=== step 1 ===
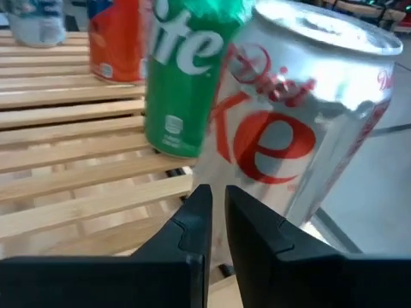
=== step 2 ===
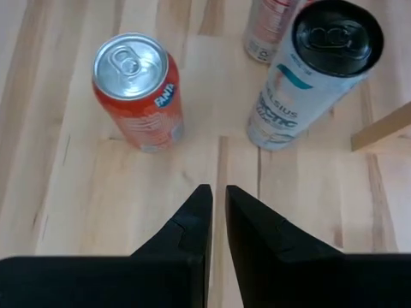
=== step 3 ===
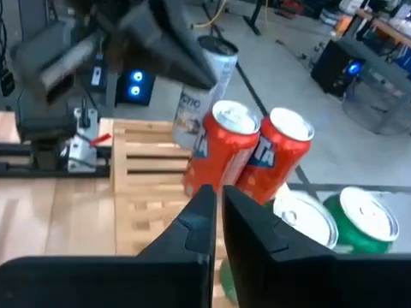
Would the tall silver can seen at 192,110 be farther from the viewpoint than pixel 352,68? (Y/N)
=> N
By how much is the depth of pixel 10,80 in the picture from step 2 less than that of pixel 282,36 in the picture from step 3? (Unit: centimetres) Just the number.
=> 397.1
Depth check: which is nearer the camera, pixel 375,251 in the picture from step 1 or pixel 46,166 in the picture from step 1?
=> pixel 46,166 in the picture from step 1
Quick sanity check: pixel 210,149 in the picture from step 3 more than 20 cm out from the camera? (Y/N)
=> Y
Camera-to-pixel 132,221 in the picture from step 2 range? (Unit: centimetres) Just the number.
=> 28.3
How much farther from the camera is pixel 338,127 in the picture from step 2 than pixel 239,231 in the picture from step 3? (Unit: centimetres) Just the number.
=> 23.7
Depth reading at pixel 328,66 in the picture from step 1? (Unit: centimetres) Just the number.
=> 9.0
